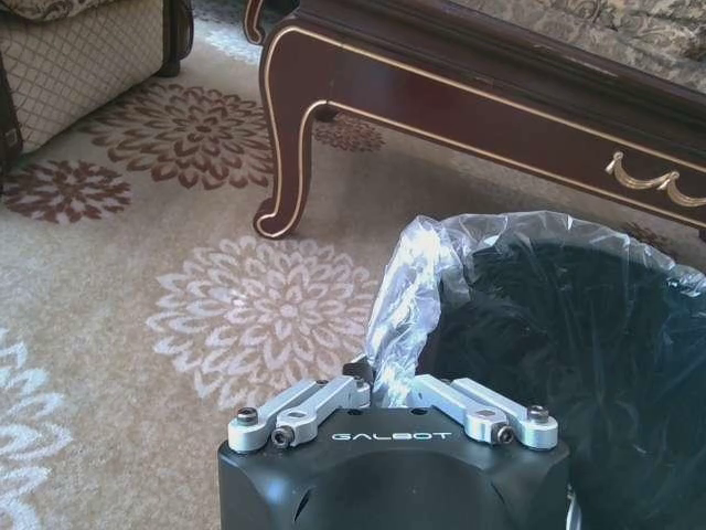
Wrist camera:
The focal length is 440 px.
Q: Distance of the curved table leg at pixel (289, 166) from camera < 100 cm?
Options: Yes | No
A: Yes
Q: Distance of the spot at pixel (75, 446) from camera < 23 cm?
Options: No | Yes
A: No
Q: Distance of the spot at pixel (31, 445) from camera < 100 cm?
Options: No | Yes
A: Yes
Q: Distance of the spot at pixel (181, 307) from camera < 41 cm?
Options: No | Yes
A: No
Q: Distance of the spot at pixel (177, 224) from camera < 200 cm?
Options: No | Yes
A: Yes
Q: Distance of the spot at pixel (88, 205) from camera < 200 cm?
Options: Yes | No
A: Yes
